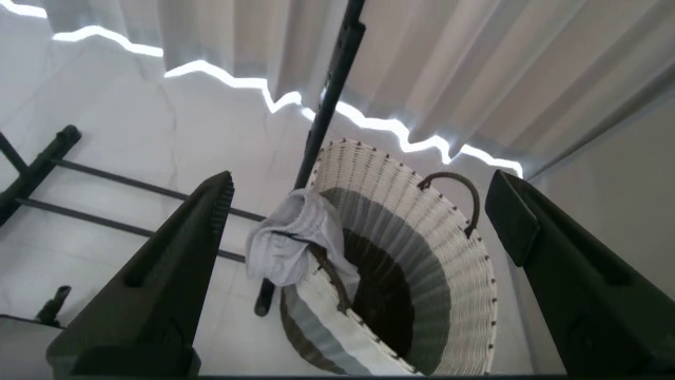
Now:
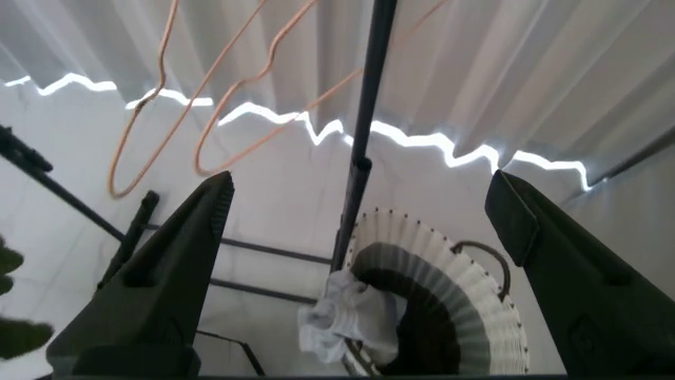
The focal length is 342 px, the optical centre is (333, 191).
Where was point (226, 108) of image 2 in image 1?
[176, 60]
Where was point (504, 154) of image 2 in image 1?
[455, 145]
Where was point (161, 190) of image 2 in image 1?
[85, 128]
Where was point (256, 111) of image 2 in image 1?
[210, 71]
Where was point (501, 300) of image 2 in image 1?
[468, 236]
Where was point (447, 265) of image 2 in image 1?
[412, 206]
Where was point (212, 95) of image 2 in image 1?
[163, 44]
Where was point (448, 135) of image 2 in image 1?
[404, 122]
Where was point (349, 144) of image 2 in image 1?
[308, 117]
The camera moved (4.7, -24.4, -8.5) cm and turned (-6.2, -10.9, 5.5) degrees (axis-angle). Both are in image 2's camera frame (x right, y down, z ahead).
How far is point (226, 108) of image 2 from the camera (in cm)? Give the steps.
In image 1: (176, 60)
Lens distortion: small
Without the rotation = (176, 60) rotated by (6.2, 10.9, -5.5) degrees = (231, 39)
Parallax in y = 39 - 108 = -69 px
Pixels from centre = 39 - 191 = -152 px
Depth = (focal length * move down - pixels from centre * move ahead) / parallax = (342 * (-24.4) - (-152) * (-8.5)) / (-69) = (-8344.8 - 1292) / (-69) = -9636.8 / (-69) = 139.7 cm
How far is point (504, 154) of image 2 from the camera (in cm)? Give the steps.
In image 1: (455, 145)
Lens distortion: small
Without the rotation = (455, 145) rotated by (6.2, 10.9, -5.5) degrees = (531, 84)
Parallax in y = 84 - 154 = -70 px
Pixels from centre = 84 - 191 = -107 px
Depth = (focal length * move down - pixels from centre * move ahead) / parallax = (342 * (-24.4) - (-107) * (-8.5)) / (-70) = (-8344.8 - 909.5) / (-70) = -9254.3 / (-70) = 132.2 cm
